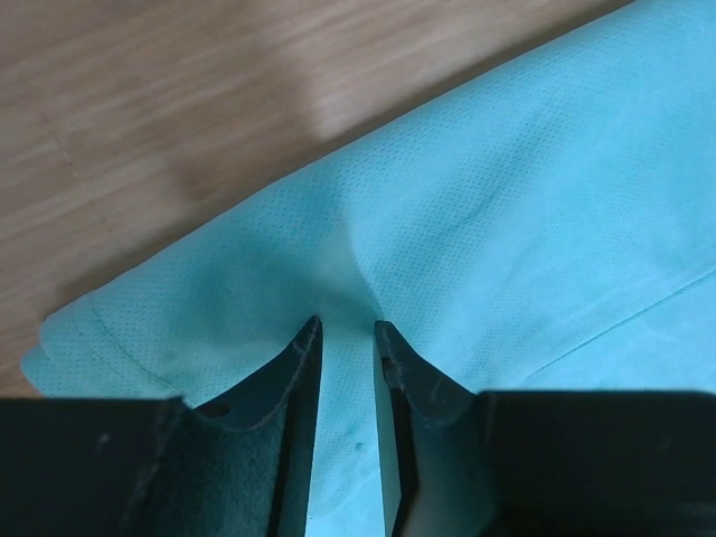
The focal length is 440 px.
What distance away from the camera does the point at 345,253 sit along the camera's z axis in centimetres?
13.2

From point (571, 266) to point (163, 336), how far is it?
0.138m

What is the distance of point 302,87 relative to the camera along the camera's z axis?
4.42 inches

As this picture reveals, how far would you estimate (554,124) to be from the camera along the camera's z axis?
0.130m

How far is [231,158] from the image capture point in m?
0.116

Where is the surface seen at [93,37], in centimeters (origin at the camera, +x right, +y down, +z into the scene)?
(-5.9, -5.2, 9.6)

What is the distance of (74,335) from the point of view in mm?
124

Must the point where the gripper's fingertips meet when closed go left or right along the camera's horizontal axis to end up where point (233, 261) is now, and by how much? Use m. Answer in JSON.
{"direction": "left", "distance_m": 0.033}

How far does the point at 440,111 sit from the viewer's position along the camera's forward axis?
12.2cm

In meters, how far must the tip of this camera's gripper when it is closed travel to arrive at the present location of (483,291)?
0.048

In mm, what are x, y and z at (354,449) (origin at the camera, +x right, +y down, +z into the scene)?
(-2, 68, 167)

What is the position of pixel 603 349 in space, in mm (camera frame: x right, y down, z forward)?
(101, 33, 180)

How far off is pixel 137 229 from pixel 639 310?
18.4cm

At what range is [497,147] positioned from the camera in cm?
12.9

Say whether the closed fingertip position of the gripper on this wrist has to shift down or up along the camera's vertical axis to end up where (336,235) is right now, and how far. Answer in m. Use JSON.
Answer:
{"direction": "up", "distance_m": 0.029}

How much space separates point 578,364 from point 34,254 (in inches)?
7.61

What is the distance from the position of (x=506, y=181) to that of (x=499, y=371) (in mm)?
76

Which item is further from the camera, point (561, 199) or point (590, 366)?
point (590, 366)

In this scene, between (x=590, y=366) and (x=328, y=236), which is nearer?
(x=328, y=236)

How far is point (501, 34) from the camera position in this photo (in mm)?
118

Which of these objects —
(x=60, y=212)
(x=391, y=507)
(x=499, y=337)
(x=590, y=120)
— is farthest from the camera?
(x=499, y=337)

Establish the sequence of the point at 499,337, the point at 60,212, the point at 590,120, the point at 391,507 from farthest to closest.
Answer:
the point at 499,337, the point at 590,120, the point at 60,212, the point at 391,507

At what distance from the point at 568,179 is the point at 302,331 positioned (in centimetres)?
9.7

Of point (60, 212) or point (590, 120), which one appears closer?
point (60, 212)

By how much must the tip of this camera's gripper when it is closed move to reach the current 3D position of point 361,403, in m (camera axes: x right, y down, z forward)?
(0.004, 0.030, 0.010)

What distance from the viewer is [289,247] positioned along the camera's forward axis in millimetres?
128

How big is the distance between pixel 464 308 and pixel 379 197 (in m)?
0.052
